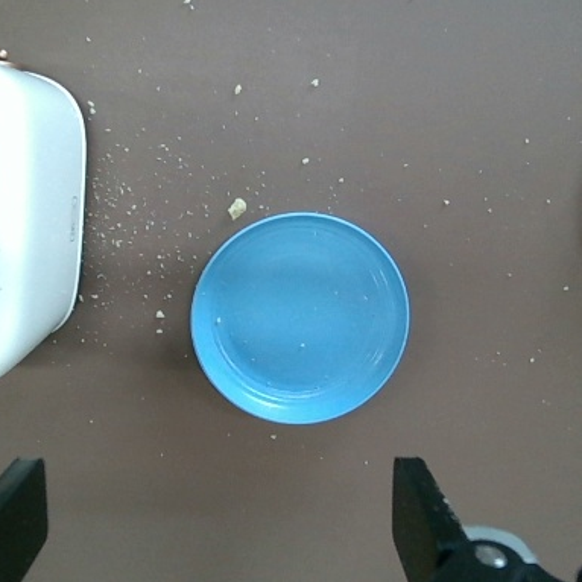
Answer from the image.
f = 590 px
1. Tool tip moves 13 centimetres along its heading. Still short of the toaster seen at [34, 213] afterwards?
yes
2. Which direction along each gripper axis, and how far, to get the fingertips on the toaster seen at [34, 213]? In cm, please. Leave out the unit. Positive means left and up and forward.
[13.9, 6.5, 23.3]
